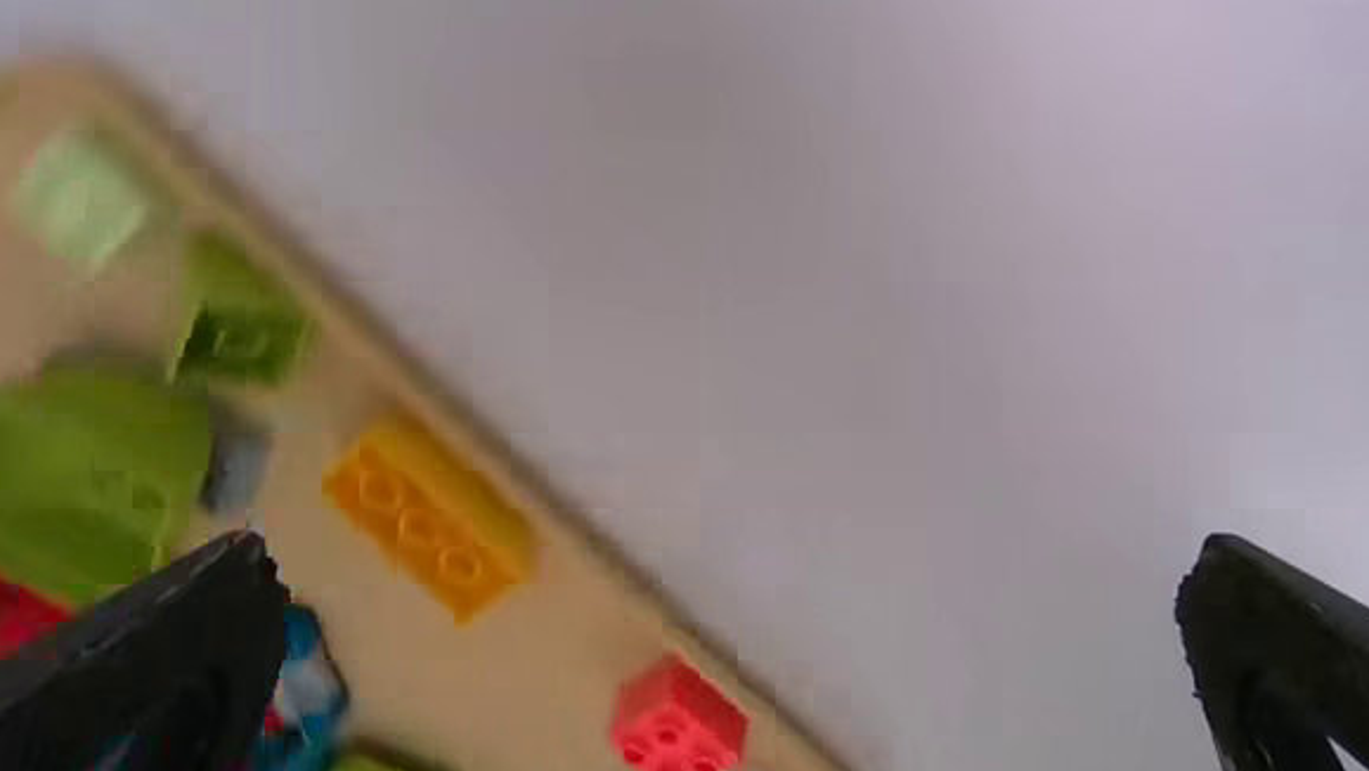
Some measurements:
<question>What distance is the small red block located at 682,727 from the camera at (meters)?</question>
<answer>~0.28m</answer>
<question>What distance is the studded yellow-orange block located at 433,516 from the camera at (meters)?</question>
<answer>~0.27m</answer>
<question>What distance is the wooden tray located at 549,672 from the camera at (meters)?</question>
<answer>~0.31m</answer>
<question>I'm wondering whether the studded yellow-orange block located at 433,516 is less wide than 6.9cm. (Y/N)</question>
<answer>Y</answer>
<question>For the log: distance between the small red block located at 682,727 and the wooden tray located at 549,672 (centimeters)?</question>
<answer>~6cm</answer>
